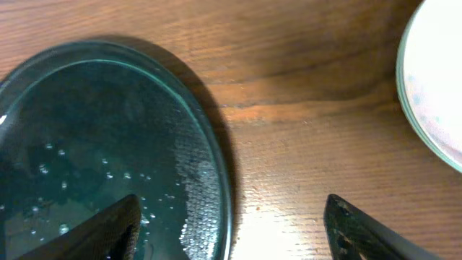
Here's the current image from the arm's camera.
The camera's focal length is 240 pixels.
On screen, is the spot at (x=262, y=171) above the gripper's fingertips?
yes
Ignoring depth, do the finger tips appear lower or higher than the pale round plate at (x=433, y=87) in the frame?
lower
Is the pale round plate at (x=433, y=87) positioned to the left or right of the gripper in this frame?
right
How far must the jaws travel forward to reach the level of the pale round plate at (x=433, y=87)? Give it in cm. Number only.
11.2
